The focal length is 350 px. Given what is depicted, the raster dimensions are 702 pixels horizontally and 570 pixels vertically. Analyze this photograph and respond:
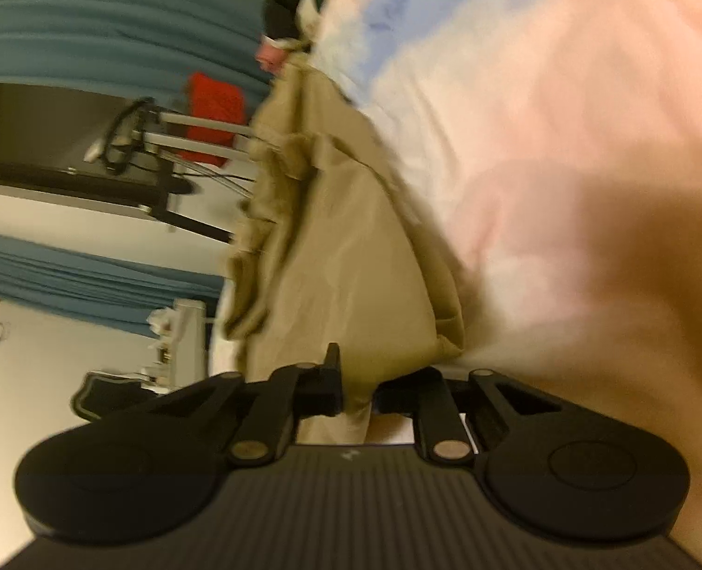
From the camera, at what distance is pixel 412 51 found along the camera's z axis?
0.192 metres

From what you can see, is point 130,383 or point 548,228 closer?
point 548,228

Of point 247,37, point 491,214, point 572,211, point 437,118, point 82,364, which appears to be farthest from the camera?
point 82,364

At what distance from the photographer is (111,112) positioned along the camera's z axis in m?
1.225

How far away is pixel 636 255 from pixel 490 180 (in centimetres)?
7.6

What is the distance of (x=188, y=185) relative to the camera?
1477 mm

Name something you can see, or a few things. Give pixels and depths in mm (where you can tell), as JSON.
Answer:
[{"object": "white wall", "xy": [67, 360], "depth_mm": 1469}, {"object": "khaki garment", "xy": [341, 277]}]

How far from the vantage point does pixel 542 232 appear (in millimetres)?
117

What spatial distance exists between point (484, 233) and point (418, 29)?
0.157 metres

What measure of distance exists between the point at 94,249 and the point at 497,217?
6.912 ft

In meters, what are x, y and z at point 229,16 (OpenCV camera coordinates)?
(-0.472, -1.022, 0.971)

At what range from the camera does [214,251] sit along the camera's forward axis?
1842 millimetres

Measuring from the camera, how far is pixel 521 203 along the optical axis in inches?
4.99

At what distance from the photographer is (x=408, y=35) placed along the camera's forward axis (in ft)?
0.643

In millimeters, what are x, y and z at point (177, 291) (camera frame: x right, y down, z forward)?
(-969, 42, 1770)

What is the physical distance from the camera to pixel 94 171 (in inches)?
55.00

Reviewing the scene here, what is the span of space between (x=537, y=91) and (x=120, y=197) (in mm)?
1993
